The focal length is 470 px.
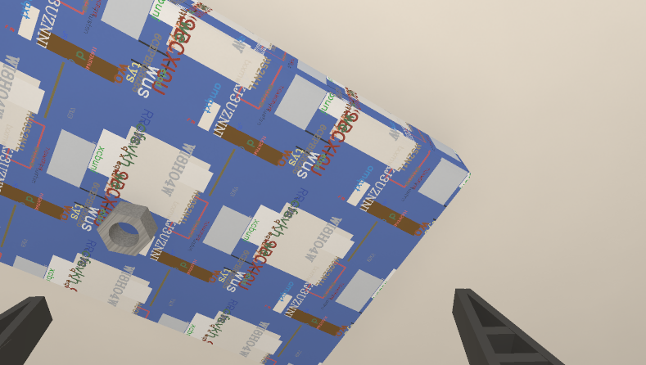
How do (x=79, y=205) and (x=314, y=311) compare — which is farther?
(x=314, y=311)

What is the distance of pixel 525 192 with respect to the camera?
0.766ft

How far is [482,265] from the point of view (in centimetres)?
25.3

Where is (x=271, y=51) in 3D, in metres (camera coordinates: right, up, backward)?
(-0.020, 0.052, -0.187)

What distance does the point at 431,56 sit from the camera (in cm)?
20.3

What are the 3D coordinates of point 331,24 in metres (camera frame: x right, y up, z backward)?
(0.003, 0.066, -0.197)

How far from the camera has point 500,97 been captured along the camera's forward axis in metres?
0.212

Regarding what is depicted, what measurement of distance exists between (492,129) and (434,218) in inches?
2.02

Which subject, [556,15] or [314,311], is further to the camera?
[314,311]

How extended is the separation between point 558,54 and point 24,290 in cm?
29.1

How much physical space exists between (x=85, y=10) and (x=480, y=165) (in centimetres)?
17.8

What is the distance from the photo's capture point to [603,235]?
0.245 m

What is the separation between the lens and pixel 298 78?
17.9 centimetres

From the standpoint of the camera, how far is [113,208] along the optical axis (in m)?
0.203

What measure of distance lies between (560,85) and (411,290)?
128 millimetres

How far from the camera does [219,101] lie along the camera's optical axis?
183mm

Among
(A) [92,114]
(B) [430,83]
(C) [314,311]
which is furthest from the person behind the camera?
(C) [314,311]
